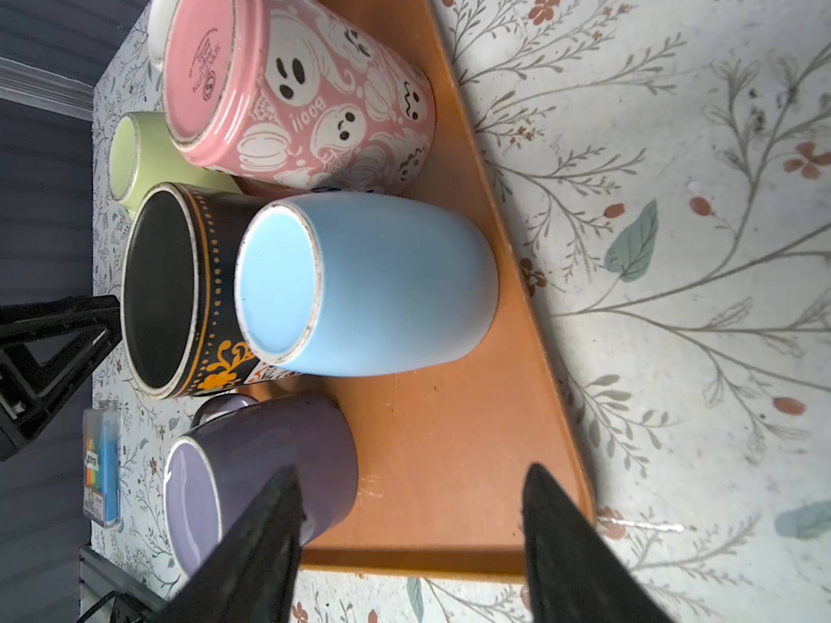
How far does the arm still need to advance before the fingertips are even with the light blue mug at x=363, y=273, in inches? 2.5 inches in the pointing direction.
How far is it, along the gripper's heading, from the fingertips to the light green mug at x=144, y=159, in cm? Roughly 19.8 centimeters.
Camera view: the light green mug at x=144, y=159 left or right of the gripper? Left for the light green mug at x=144, y=159.
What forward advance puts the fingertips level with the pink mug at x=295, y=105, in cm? 11.5 centimeters in the pointing direction.
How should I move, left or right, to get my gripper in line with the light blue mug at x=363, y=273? Pretty sure it's left.
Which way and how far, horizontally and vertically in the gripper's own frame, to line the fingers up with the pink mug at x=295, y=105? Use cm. Move the gripper 4.6 centimeters left and 6.5 centimeters up.
